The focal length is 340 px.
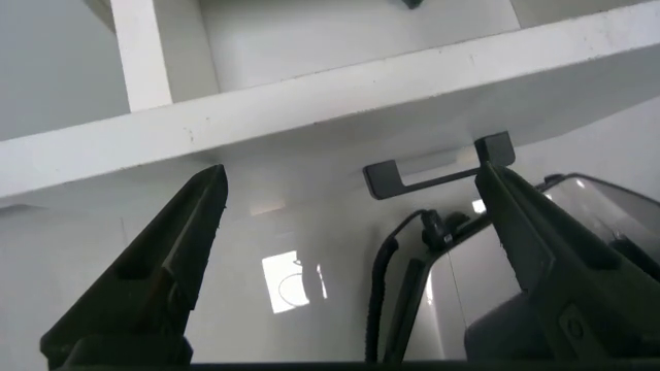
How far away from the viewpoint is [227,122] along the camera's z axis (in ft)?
0.368

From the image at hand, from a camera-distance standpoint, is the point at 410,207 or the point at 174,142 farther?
the point at 410,207

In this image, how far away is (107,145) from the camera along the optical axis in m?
0.111

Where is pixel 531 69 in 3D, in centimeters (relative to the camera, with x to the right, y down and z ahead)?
(7.3, -4.3, 11.9)

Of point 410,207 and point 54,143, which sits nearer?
point 54,143

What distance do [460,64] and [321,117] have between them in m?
0.053

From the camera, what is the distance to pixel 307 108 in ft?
0.371

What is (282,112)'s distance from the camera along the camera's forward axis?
113 millimetres

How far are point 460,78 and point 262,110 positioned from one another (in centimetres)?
6.8

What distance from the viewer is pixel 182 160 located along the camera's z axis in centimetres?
11.6

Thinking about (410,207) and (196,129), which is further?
(410,207)

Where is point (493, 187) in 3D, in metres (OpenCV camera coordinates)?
(0.057, -0.001, 0.116)

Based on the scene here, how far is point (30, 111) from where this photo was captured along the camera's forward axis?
29.2cm

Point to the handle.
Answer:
(386, 180)

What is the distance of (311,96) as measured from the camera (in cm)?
11.5

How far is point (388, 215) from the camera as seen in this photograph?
302mm

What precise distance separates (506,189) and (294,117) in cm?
7.3

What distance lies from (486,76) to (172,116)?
108 mm
